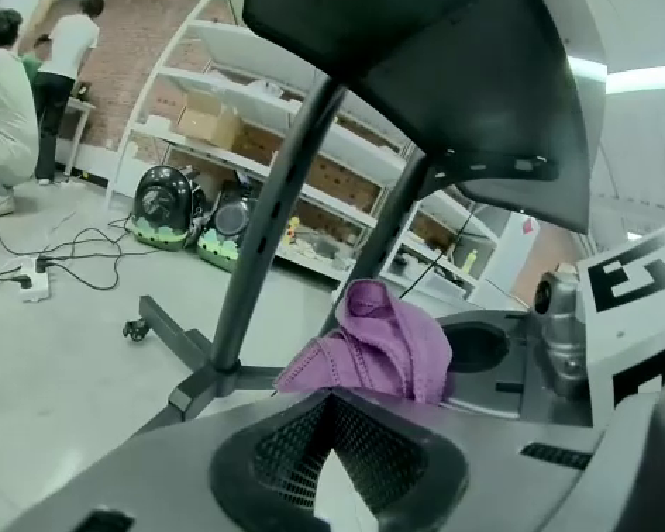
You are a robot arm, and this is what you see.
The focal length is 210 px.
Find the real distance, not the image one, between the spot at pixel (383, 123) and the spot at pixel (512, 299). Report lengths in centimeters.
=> The distance is about 223.1 centimeters.
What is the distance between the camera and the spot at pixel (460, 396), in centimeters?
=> Its depth is about 8.1 centimeters.
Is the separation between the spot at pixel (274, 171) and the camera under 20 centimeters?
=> No.
